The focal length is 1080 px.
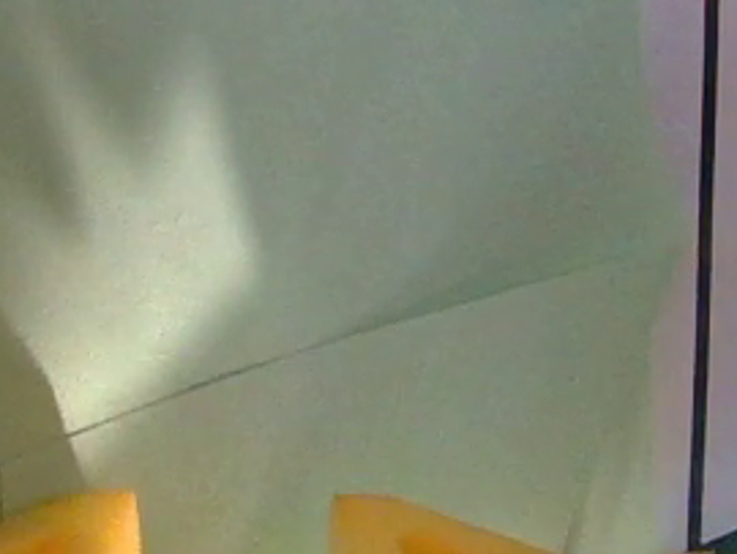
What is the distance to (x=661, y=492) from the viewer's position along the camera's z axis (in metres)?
0.16

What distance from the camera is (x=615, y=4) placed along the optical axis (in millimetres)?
142

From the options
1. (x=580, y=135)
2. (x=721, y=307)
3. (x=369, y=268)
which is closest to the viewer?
(x=369, y=268)

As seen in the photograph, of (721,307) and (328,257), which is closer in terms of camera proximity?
(328,257)

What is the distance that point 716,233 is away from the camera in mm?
165

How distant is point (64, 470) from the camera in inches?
3.61

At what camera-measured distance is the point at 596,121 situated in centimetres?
14.1

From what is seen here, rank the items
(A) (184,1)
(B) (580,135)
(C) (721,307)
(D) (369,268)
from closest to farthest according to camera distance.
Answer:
(A) (184,1) → (D) (369,268) → (B) (580,135) → (C) (721,307)

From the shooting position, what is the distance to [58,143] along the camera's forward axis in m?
0.09

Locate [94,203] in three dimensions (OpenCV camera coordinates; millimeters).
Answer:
(-23, -6, 90)

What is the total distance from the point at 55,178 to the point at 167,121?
1.2 cm

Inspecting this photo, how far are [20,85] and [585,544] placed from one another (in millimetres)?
99

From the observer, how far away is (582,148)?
0.458 ft

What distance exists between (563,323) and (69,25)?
7.7cm

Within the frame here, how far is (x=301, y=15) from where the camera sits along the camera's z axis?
0.10m

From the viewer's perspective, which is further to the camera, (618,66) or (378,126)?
(618,66)

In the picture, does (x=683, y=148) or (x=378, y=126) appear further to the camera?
(x=683, y=148)

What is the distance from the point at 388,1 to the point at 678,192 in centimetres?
6.2

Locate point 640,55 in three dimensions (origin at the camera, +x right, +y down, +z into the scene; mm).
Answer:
(36, -30, 147)

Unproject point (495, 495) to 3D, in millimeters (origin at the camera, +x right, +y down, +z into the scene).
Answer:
(14, 25, 135)

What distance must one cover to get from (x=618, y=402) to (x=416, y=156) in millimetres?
52

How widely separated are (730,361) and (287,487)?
87 millimetres

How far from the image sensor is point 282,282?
10.7 cm
